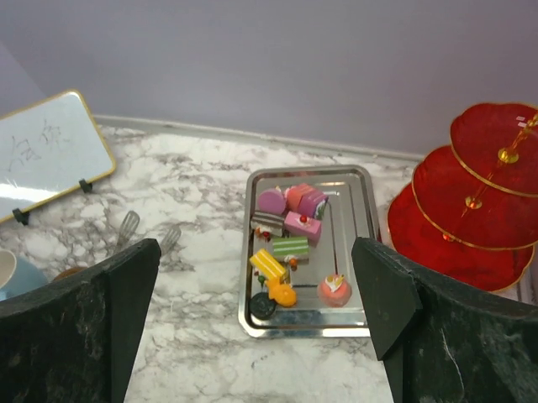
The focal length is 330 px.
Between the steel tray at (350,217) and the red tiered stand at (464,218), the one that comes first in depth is the red tiered stand.
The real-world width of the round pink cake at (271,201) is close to 2 in.
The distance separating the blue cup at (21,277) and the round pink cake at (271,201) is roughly 18 in.
